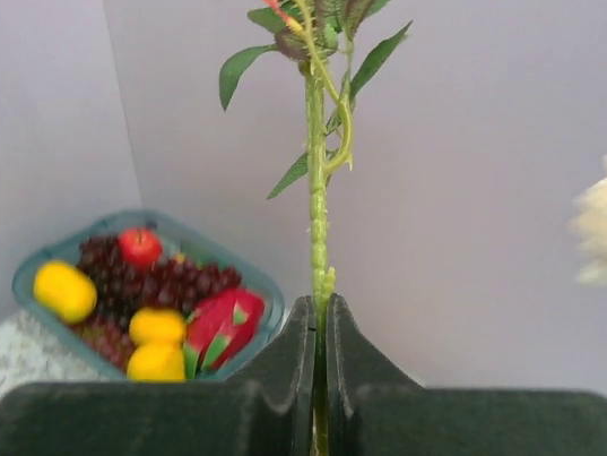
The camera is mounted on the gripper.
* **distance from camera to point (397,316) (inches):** 25
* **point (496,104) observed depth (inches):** 17
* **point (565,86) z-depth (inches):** 15
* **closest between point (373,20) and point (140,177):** point (373,20)
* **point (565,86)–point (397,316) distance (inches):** 14
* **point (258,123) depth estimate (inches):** 24
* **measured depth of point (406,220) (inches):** 22
